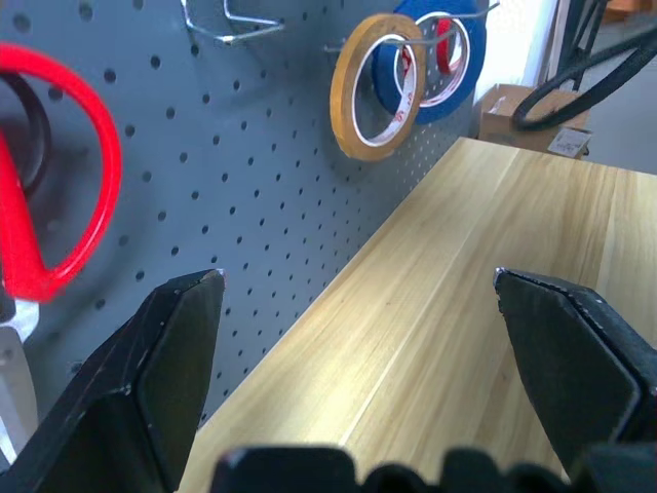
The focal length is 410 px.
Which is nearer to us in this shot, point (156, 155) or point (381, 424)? Point (156, 155).
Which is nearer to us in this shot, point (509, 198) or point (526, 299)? Point (526, 299).
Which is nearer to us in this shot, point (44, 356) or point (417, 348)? Point (44, 356).
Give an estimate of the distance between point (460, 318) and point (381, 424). About 13.1 cm.
